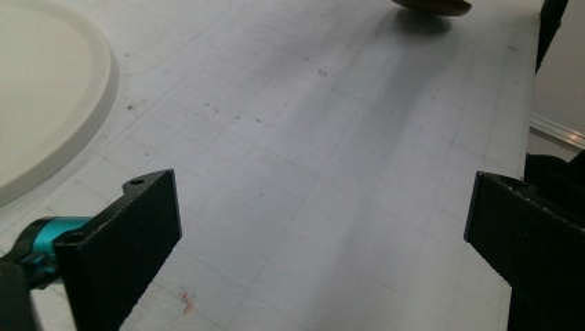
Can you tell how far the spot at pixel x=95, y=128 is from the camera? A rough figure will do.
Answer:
19 cm or so.
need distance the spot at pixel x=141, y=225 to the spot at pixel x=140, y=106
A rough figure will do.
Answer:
The distance is about 16 cm.
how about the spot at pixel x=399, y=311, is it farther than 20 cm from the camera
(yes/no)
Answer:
no
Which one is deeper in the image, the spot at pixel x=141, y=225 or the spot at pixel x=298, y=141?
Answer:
My answer is the spot at pixel x=298, y=141.
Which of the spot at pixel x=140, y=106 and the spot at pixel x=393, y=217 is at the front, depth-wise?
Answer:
The nearer one is the spot at pixel x=393, y=217.
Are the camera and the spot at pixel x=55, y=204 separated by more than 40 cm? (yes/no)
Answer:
no
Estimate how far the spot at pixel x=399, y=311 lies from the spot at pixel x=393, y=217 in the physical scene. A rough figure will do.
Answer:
Roughly 5 cm.
